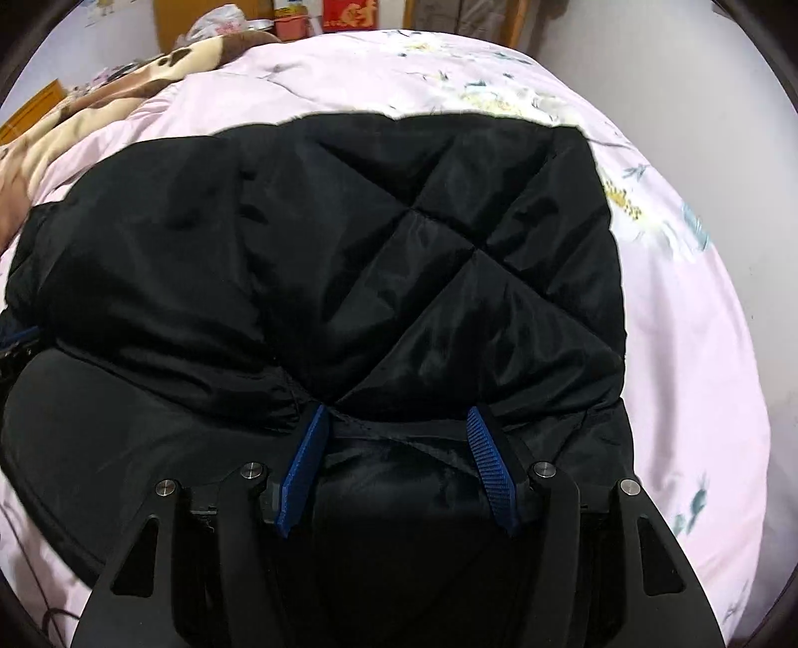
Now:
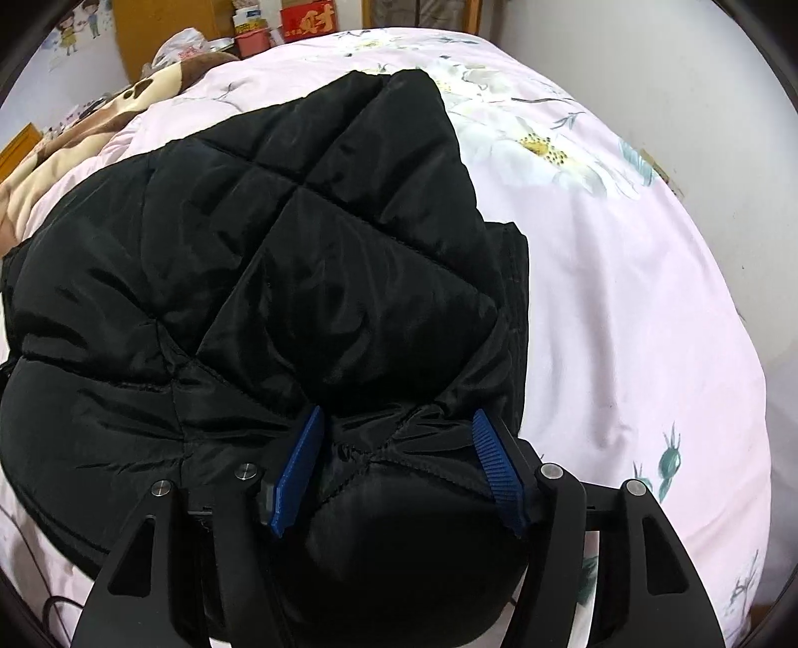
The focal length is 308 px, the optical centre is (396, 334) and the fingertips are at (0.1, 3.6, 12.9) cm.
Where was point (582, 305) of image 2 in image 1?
[653, 364]
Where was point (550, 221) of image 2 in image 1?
[632, 278]
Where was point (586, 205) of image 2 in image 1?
[661, 268]
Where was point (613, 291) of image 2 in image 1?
[679, 355]
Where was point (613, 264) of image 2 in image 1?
[680, 328]
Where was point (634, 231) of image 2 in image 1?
[692, 296]
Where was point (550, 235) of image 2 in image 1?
[631, 292]
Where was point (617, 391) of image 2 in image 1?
[676, 444]
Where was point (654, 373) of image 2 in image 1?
[699, 427]
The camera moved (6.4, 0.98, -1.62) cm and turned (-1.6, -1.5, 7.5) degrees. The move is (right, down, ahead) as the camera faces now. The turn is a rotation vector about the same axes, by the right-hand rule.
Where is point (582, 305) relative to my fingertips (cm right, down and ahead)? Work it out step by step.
Same point in image 1: (653, 364)
Lens distortion: too large to triangulate
Depth by eye ≈ 15.7 cm
Right of the camera ≈ 10.9 cm
Down from the camera ≈ -1.7 cm
Offset = (right, down, depth) - fingertips = (10.9, -1.7, 15.7) - (0.1, 3.6, 12.9) = (10.8, -5.3, 2.8) cm
Is that point where the fingertips would close? no
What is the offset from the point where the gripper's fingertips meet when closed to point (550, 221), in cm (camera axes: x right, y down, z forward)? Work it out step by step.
Same point in image 1: (632, 278)
Lens distortion: too large to triangulate
Depth by eye ≈ 17.9 cm
Right of the camera ≈ 10.4 cm
Down from the camera ≈ -7.7 cm
Offset = (right, down, depth) - fingertips = (10.4, -7.7, 17.9) - (0.1, 3.6, 12.9) = (10.3, -11.3, 5.0) cm
Is that point where the fingertips would close? no
